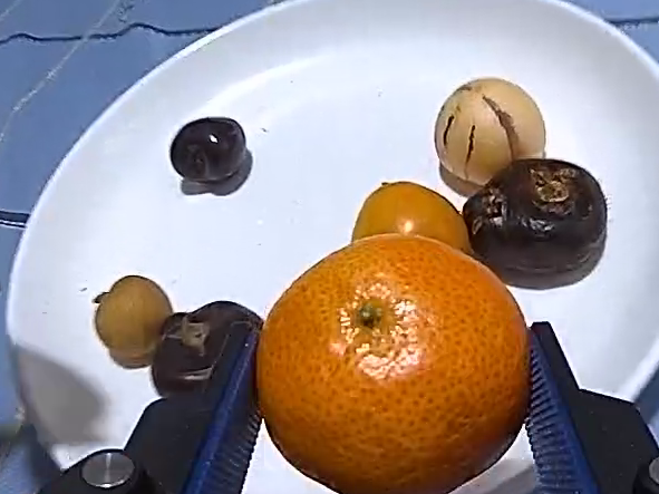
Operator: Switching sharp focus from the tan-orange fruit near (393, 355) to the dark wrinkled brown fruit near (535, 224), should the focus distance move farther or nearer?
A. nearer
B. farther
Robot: B. farther
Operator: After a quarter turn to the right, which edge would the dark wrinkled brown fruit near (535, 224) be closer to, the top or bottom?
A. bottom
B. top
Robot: A. bottom
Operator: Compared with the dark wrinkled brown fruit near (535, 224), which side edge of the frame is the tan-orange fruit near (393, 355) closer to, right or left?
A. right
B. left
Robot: B. left
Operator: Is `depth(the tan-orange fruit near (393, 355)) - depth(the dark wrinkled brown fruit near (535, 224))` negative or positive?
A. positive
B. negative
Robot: B. negative
